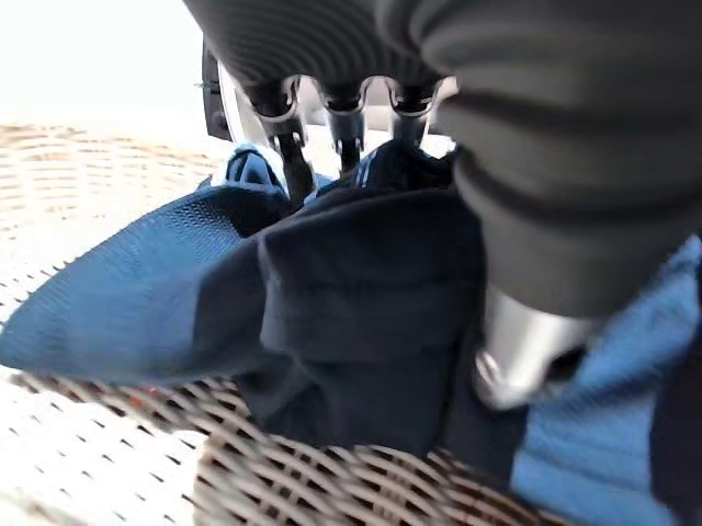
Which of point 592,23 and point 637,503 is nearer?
point 592,23

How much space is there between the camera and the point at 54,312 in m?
0.106

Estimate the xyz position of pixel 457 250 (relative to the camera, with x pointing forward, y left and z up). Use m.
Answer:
(0.085, -0.025, 0.008)

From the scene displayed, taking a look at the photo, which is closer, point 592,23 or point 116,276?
point 592,23

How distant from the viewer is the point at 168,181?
198mm

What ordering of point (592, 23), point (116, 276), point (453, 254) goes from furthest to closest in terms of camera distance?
point (116, 276), point (453, 254), point (592, 23)

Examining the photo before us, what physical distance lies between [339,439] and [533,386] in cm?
5.3

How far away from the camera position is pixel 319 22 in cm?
6.5

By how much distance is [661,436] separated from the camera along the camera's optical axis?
7.7 cm

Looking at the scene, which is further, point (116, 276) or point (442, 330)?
point (116, 276)

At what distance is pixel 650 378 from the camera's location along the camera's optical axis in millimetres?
79

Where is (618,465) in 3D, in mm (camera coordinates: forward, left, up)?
(81, -61, -43)

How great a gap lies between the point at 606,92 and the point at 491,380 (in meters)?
0.060

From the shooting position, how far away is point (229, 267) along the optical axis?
0.329ft

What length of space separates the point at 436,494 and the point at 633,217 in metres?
0.085

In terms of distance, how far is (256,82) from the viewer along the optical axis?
8.8 centimetres

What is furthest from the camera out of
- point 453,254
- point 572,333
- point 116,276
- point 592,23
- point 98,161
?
point 98,161

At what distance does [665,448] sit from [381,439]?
0.216ft

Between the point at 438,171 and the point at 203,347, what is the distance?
98mm

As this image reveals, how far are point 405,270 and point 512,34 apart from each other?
0.051 metres

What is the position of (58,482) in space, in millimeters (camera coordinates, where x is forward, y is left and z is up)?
(81, 71, -47)

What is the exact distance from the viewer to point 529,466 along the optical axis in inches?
3.52

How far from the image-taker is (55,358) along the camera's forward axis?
103 millimetres
